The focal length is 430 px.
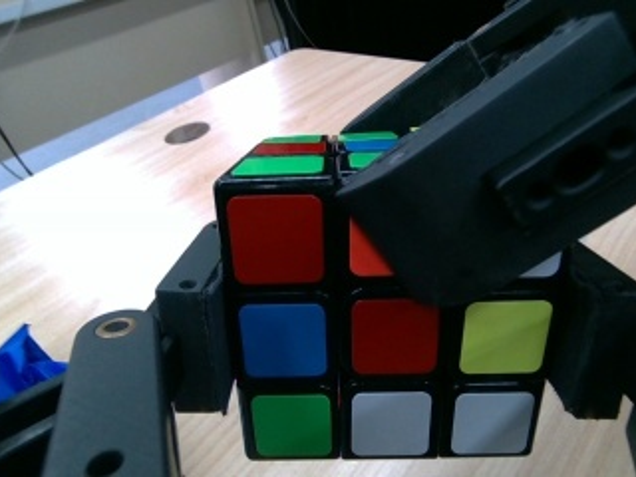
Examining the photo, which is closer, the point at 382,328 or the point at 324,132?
the point at 382,328

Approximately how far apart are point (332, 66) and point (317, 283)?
20.53 inches

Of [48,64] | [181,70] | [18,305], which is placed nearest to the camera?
[18,305]

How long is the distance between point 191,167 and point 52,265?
0.459ft

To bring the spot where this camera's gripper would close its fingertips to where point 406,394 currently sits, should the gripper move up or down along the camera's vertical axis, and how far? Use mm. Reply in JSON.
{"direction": "down", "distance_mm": 27}

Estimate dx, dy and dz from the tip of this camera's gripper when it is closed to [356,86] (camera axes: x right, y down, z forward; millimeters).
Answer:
(30, -172, 370)

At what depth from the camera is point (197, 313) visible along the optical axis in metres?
0.070

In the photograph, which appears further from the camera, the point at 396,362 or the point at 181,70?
the point at 181,70

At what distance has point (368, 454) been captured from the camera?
0.082m

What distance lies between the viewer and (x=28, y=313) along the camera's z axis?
11.24 inches

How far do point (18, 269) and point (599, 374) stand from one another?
37.1 centimetres

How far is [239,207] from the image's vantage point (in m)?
0.071

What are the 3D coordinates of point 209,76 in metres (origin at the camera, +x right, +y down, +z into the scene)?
(-0.457, -0.689, 1.845)

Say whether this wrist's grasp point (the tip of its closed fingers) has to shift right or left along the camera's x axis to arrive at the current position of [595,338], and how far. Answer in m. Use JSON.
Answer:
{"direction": "right", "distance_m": 0.029}

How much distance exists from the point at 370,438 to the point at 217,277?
0.042 meters

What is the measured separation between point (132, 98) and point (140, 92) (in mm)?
37

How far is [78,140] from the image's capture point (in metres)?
1.509

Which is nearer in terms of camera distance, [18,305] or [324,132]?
[18,305]

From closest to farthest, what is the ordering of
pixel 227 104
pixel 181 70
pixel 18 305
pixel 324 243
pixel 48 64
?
1. pixel 324 243
2. pixel 18 305
3. pixel 227 104
4. pixel 48 64
5. pixel 181 70

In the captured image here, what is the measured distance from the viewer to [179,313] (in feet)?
0.232

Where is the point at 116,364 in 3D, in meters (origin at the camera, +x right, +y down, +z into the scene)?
(-0.029, 0.018, 0.062)

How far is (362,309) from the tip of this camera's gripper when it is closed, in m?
0.039

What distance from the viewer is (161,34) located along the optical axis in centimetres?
157.4

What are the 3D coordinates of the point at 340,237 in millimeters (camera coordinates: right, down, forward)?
(4, 0, 72)

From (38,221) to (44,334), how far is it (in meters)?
0.151

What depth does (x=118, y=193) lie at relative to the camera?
38.8 centimetres

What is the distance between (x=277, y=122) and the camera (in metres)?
0.445
